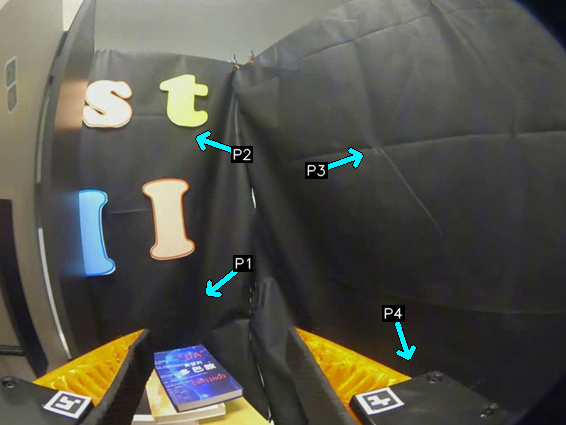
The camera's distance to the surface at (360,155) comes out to 63 cm.
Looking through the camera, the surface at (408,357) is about 56 cm away.
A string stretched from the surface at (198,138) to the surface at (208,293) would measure 70 cm.
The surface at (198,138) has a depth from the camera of 98 cm.
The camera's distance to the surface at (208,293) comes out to 99 cm.
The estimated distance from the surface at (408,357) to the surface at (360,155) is 59 cm.
